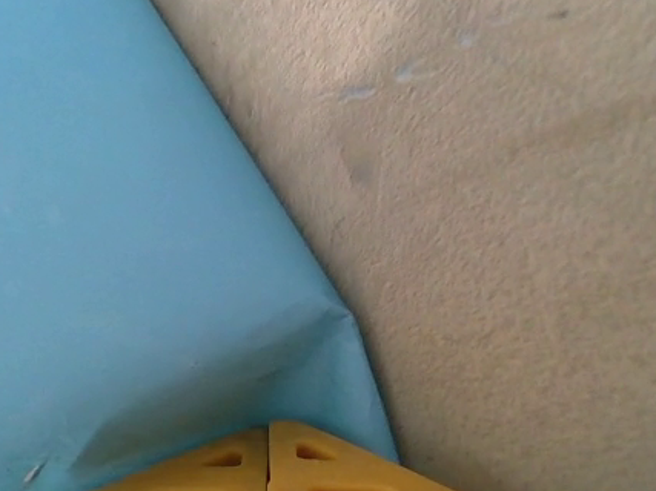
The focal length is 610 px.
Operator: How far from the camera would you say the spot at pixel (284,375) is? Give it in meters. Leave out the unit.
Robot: 0.083
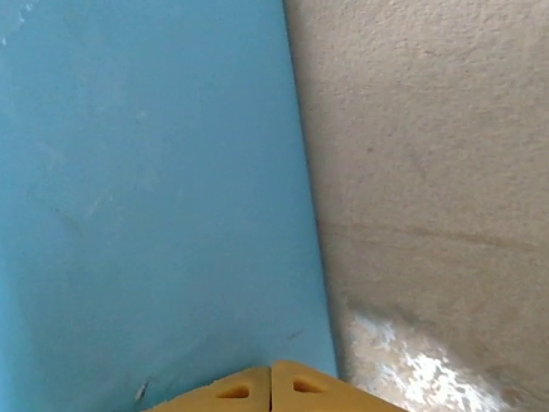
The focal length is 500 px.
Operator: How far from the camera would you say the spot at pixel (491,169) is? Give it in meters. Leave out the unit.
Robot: 0.078
